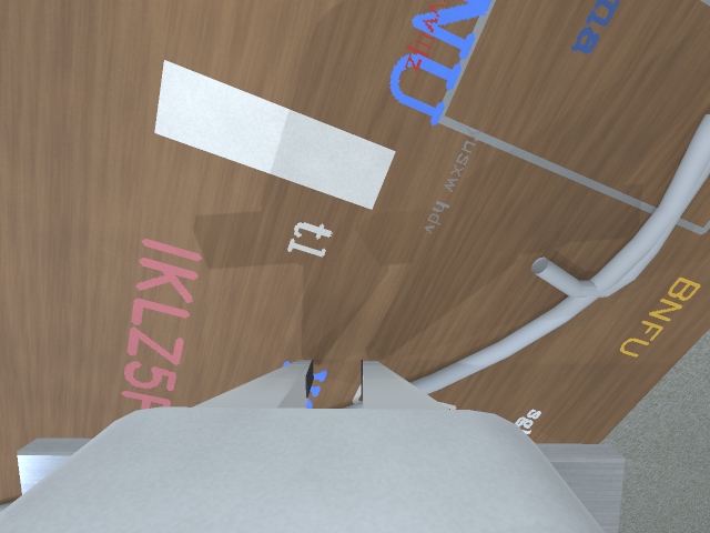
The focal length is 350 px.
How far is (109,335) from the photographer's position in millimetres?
134

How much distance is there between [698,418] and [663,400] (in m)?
0.185

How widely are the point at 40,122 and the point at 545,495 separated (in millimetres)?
147

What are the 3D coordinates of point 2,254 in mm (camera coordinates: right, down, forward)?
(-117, -4, 118)

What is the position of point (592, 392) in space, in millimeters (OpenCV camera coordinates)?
(111, 59, 165)

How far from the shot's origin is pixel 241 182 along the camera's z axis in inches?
4.43

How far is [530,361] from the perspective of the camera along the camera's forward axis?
0.154 metres

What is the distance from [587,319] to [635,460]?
160.3 cm

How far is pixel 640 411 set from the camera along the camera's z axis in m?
1.161

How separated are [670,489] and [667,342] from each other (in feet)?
6.005

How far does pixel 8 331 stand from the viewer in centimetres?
13.1

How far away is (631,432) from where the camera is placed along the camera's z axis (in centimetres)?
120.6

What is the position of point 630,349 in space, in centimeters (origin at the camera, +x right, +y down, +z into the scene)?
(12.0, 3.6, 15.4)

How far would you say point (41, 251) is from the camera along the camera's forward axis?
0.388ft

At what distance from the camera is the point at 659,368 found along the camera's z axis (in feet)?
0.527

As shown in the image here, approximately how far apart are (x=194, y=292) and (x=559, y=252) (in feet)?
0.442

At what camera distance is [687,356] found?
3.497 feet
